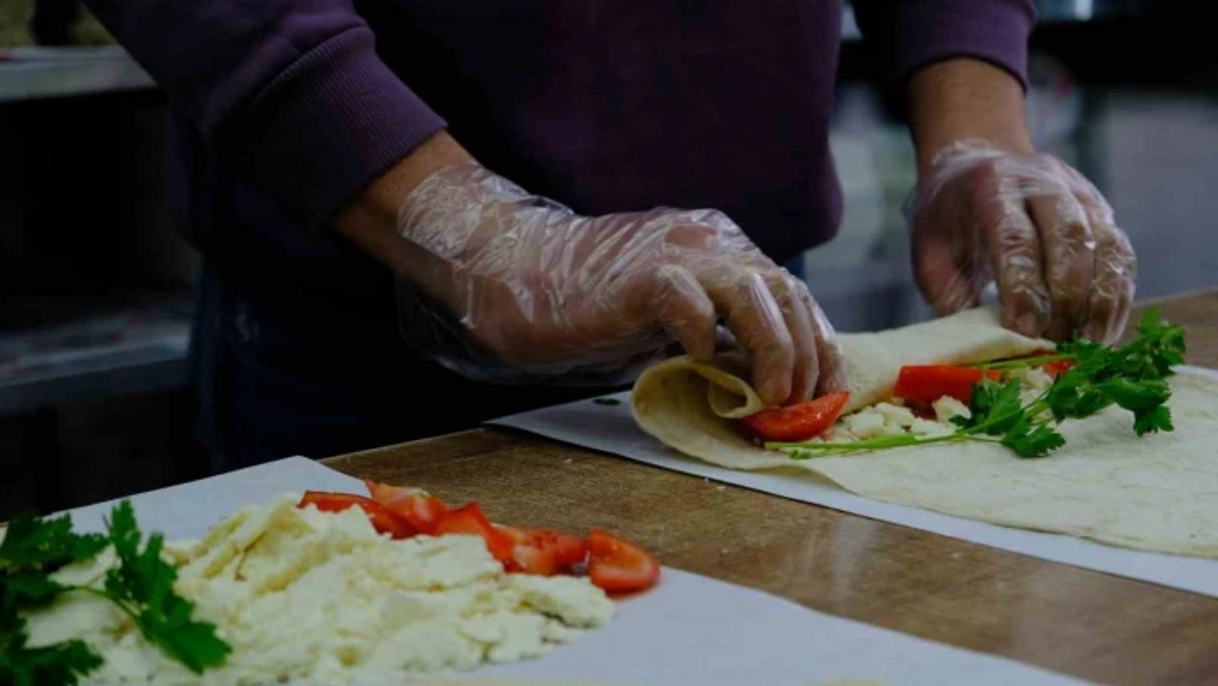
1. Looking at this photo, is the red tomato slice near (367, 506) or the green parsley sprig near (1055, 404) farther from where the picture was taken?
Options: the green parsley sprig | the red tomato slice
the green parsley sprig
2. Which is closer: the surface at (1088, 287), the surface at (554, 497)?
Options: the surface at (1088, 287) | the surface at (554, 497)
the surface at (554, 497)
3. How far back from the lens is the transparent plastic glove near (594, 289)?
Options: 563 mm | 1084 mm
1084 mm
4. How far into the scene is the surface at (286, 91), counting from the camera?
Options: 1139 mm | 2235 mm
1139 mm
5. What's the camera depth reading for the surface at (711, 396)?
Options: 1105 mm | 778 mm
1105 mm
